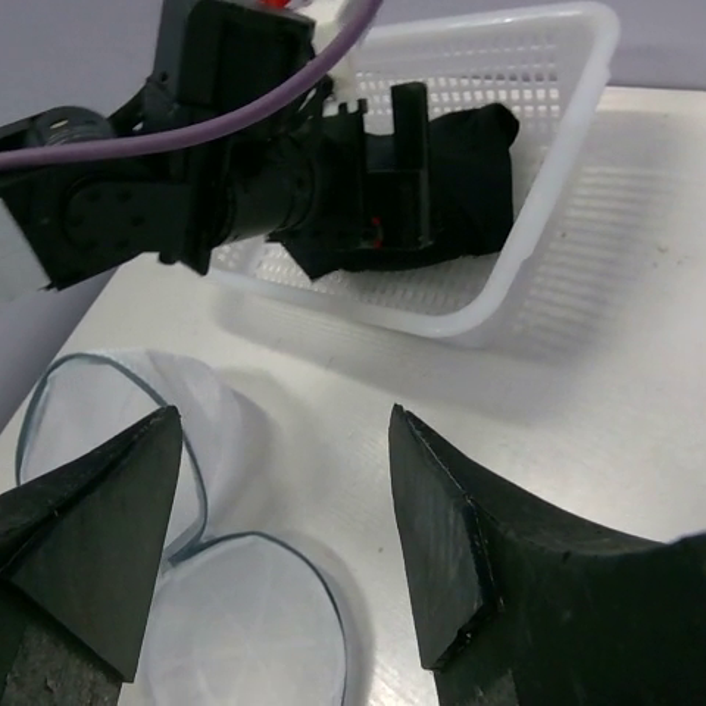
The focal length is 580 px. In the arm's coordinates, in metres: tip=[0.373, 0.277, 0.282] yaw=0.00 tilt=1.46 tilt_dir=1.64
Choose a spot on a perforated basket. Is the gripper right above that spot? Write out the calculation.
Perforated basket: at (556, 191)
Spot straight below the gripper: (524, 590)
Gap right in the picture ≈ 0.081 m
Gap up in the picture ≈ 0.199 m
Picture right, in the arm's axes = (cos(yaw), sin(yaw)) = (cos(0.00), sin(0.00)) = (1.000, 0.000)
Picture up, in the arm's axes = (-sin(yaw), cos(yaw)) = (0.000, 1.000)
Move = gap right × picture right + gap up × picture up = 0.081 × (1.000, 0.000) + 0.199 × (0.000, 1.000) = (0.081, 0.199) m
Goal = tip + move = (0.373, 0.277) + (0.081, 0.199) = (0.454, 0.476) m
Length of the move = √(0.081² + 0.199²) = 0.215 m
Lined up (within 0.02 m)? 0.215 ≥ 0.02, so no
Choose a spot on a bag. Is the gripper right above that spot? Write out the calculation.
Bag: at (100, 427)
Spot straight below the gripper: (524, 590)
Gap right in the picture ≈ -0.285 m
Gap up in the picture ≈ 0.132 m
Picture right, in the arm's axes = (cos(yaw), sin(yaw)) = (cos(0.00), sin(0.00)) = (1.000, 0.000)
Picture up, in the arm's axes = (-sin(yaw), cos(yaw)) = (0.000, 1.000)
Move = gap right × picture right + gap up × picture up = -0.285 × (1.000, 0.000) + 0.132 × (0.000, 1.000) = (-0.285, 0.132) m
Goal = tip + move = (0.373, 0.277) + (-0.285, 0.132) = (0.088, 0.409) m
Length of the move = √((-0.285)² + 0.132²) = 0.314 m
Lined up (within 0.02 m)? 0.314 ≥ 0.02, so no
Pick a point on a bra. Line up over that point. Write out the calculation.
Bra: at (475, 155)
Spot straight below the gripper: (524, 590)
Gap right in the picture ≈ 0.037 m (measured in the arm's xy plane; from this camera angle, the point appears left of the landing spot)
Gap up in the picture ≈ 0.295 m
Picture right, in the arm's axes = (cos(yaw), sin(yaw)) = (cos(0.00), sin(0.00)) = (1.000, 0.000)
Picture up, in the arm's axes = (-sin(yaw), cos(yaw)) = (0.000, 1.000)
Move = gap right × picture right + gap up × picture up = 0.037 × (1.000, 0.000) + 0.295 × (0.000, 1.000) = (0.037, 0.295) m
Goal = tip + move = (0.373, 0.277) + (0.037, 0.295) = (0.410, 0.572) m
Length of the move = √(0.037² + 0.295²) = 0.297 m
Already lined up (within 0.02 m)? 0.297 ≥ 0.02, so no
